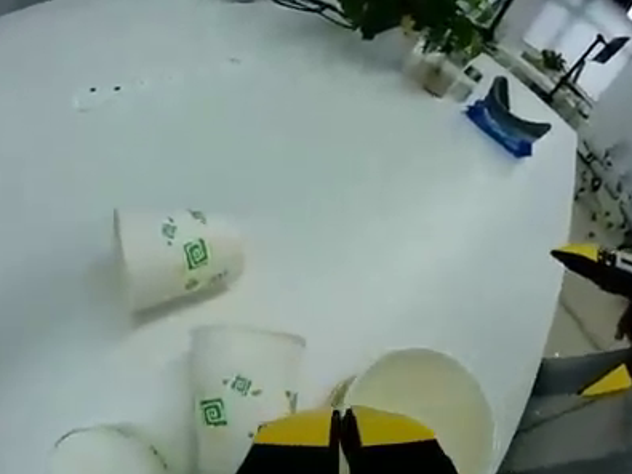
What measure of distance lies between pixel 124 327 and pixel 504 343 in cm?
36.4

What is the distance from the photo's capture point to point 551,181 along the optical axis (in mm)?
671

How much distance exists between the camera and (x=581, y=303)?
1839 mm

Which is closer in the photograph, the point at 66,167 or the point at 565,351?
the point at 66,167

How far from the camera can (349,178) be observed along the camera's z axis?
1.267 ft

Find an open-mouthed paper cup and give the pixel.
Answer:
(424, 407)

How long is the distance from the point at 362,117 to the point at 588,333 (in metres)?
2.274

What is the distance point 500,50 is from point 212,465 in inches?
150.92

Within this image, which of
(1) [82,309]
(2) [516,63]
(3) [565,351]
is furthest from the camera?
(2) [516,63]

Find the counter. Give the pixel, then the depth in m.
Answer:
[348,170], 0.395 m

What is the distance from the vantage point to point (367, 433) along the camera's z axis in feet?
0.262

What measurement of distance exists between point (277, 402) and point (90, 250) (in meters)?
0.192

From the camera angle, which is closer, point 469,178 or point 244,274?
point 244,274

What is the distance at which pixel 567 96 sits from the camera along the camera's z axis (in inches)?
89.46

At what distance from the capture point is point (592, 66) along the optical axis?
10.665 feet

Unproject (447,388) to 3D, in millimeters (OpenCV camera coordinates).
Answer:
(58, 67, 132)

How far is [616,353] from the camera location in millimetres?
244

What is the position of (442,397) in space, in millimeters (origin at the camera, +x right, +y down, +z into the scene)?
(56, 72, 131)

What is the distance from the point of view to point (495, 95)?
24.75 inches
